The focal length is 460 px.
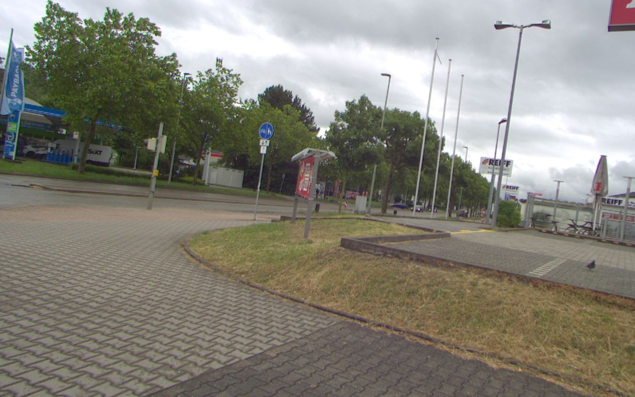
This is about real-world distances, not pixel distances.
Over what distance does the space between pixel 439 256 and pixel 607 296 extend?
2574mm

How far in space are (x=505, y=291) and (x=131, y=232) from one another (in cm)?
790

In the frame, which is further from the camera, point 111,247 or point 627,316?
point 111,247

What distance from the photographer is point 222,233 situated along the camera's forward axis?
36.0ft

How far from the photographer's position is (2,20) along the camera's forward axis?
9148mm

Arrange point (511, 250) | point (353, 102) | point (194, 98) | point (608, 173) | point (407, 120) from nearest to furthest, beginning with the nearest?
point (511, 250)
point (608, 173)
point (353, 102)
point (407, 120)
point (194, 98)

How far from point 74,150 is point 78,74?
52.5 ft

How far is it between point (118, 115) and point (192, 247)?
28891 millimetres

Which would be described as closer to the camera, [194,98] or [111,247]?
[111,247]

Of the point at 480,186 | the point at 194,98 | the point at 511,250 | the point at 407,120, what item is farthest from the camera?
the point at 480,186

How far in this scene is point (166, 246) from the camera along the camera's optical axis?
8.73 meters

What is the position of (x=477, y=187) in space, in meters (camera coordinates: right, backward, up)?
(20.68, -57.96, 1.39)

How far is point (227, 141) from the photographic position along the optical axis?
47.6 metres

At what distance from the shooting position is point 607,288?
592 centimetres

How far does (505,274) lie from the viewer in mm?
5512

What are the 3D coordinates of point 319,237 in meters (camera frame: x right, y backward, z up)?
(0.05, -9.28, -0.76)

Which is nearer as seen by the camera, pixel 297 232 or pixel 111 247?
pixel 111 247

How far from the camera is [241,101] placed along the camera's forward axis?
1994 inches

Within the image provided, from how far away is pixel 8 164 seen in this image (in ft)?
126

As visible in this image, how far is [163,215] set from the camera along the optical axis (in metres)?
15.4

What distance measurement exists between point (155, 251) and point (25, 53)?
33028mm

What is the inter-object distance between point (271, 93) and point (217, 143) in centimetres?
3086

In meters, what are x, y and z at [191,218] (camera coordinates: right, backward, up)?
(-4.05, -15.55, -0.63)
